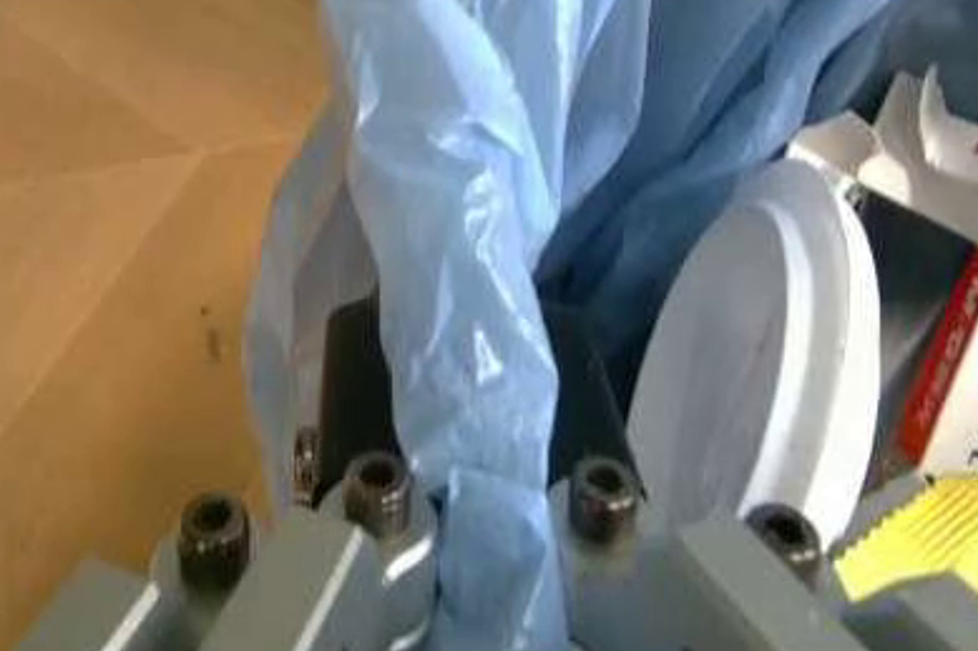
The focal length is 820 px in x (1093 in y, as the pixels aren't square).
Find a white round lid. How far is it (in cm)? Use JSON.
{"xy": [752, 410], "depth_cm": 14.8}
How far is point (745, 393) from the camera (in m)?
0.15
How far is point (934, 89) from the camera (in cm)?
18.2
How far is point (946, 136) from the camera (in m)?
0.18
